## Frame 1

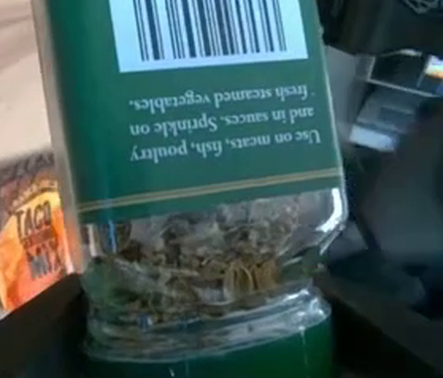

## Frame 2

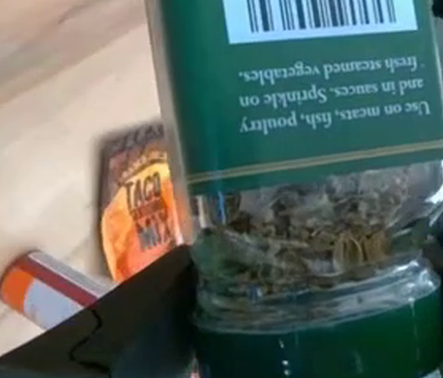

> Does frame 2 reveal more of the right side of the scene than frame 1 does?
no
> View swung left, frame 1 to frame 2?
yes
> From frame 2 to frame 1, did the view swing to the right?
yes
